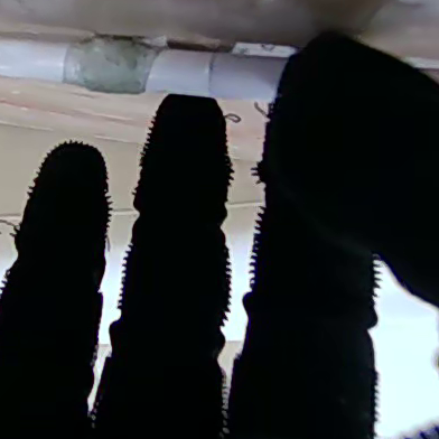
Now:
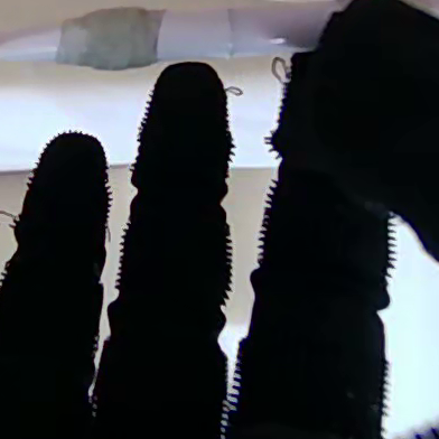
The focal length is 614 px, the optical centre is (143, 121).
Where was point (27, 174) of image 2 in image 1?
out of view
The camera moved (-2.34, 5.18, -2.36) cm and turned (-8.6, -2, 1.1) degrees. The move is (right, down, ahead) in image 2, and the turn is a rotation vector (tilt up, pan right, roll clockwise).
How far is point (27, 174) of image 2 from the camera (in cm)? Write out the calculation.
In image 1: out of view, so can't triangulate
Depth by eye ≈ 41.7 cm
